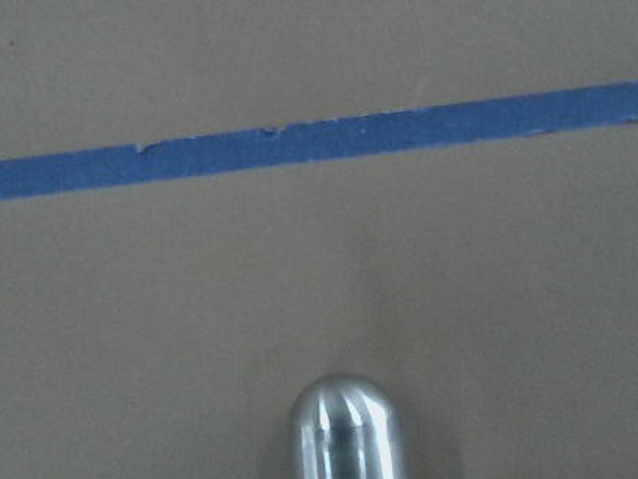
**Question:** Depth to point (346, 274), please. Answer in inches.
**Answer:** Looks like 6.4 inches.

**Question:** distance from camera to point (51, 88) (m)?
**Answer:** I'd estimate 0.168 meters.

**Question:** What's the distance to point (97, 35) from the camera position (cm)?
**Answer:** About 16.8 centimeters from the camera.

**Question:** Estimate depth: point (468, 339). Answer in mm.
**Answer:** Point (468, 339) sits about 161 millimeters away.

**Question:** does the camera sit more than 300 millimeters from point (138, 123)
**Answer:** No.

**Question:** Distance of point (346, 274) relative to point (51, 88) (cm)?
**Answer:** Roughly 8.6 centimeters in a straight line.

